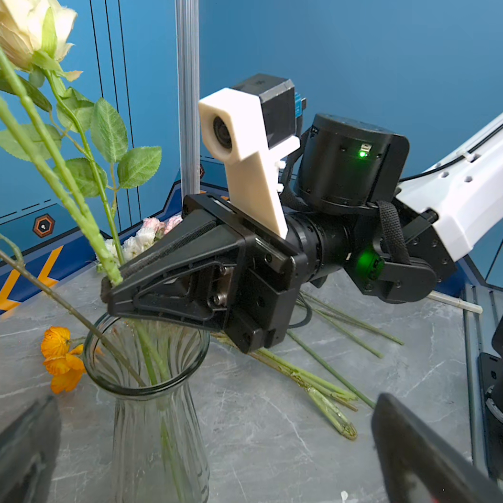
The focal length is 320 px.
If the frame were rotated by one half-turn, where would the white rose at 16,4 sit relative to the vase at 159,468, left or right? Answer: right
If the vase at 159,468 should be pushed away from the white rose at 16,4, do the fingers go on its left or right side in the camera image? Answer: left
